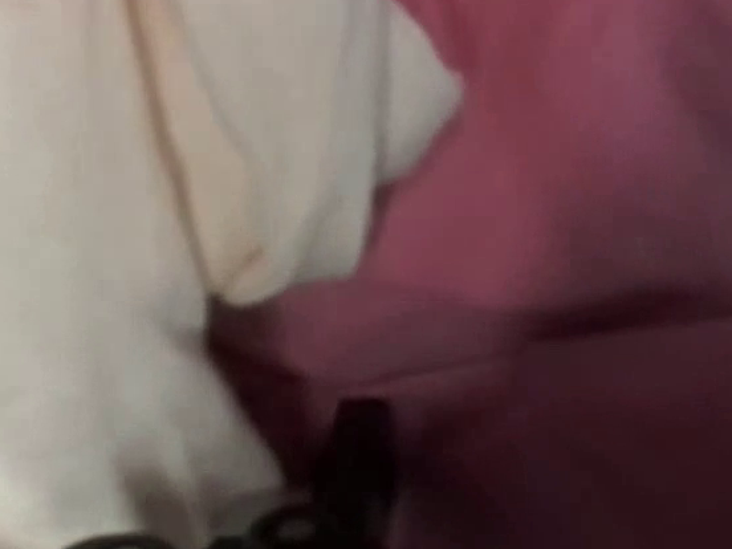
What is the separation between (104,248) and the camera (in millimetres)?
124

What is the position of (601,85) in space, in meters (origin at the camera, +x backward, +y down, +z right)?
(-0.134, -0.027, 0.033)

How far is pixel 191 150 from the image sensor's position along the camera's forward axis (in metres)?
0.126

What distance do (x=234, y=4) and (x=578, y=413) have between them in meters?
0.076

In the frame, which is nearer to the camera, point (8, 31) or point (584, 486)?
point (8, 31)

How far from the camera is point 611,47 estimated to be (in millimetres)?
134

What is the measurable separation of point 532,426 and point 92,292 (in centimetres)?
6.5

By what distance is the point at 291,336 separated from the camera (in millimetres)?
143

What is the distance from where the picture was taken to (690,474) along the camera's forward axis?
141 millimetres

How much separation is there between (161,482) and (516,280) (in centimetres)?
5.7

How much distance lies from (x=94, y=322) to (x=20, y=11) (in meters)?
0.038

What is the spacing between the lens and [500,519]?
0.145m

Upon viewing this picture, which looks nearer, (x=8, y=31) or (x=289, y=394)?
(x=8, y=31)

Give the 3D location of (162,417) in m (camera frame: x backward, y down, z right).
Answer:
(-0.131, 0.019, -0.027)

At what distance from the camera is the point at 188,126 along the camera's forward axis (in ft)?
0.410

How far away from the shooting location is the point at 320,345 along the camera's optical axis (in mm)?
144

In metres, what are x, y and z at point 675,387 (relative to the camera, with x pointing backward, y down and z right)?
(-0.141, 0.017, 0.046)

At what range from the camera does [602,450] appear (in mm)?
143

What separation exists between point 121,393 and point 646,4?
8.8 centimetres

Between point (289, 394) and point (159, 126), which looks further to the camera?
point (289, 394)

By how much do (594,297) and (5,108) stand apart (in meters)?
0.082
